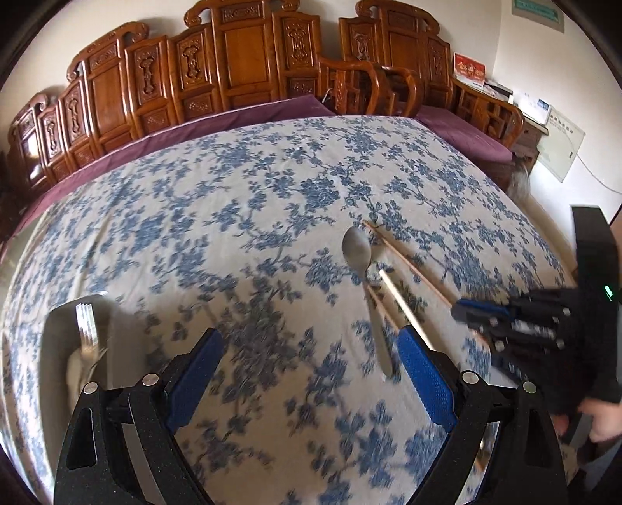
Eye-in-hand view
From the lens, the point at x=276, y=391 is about 15.8 cm away.
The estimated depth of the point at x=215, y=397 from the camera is 15.2 cm.
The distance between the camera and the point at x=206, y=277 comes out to 21.8 cm.
